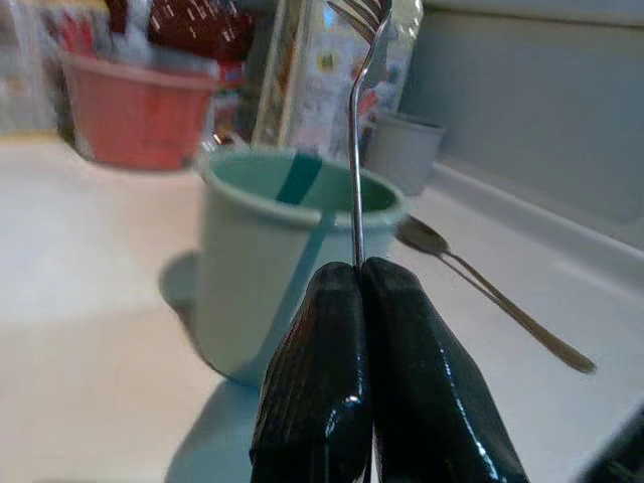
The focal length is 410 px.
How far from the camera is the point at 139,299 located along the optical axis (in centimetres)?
20.0

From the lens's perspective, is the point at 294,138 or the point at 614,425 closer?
the point at 614,425

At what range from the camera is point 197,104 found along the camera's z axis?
345 mm

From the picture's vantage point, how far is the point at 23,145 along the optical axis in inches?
13.33

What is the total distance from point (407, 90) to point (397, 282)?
494 mm

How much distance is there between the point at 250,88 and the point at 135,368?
1.264 feet

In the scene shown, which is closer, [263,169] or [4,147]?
[263,169]

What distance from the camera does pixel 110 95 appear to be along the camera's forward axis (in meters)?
0.309

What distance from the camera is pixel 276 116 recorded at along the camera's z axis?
17.53 inches

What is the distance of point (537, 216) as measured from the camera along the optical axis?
40.8 cm

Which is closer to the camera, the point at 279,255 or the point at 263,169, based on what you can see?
the point at 279,255

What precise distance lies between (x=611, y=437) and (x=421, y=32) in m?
0.458

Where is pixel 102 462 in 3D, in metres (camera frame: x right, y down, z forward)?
(-0.070, 0.068, 0.128)

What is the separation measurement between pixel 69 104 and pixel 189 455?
31.7 cm

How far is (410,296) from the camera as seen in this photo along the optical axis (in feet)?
0.247

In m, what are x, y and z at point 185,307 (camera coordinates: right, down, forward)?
(-0.069, 0.031, 0.202)

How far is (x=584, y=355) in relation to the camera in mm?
255
